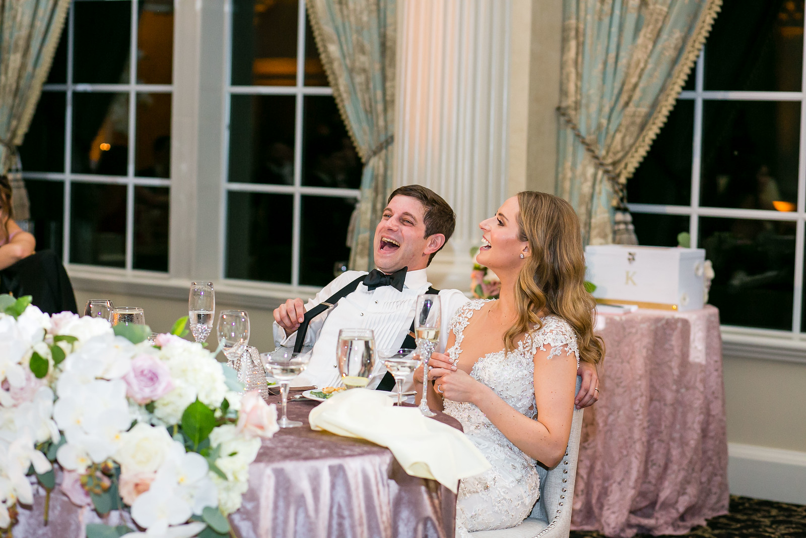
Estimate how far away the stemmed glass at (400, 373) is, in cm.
378.5
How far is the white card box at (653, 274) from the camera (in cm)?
535.1
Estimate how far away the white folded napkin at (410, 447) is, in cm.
366.7
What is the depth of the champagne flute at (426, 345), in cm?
388.0
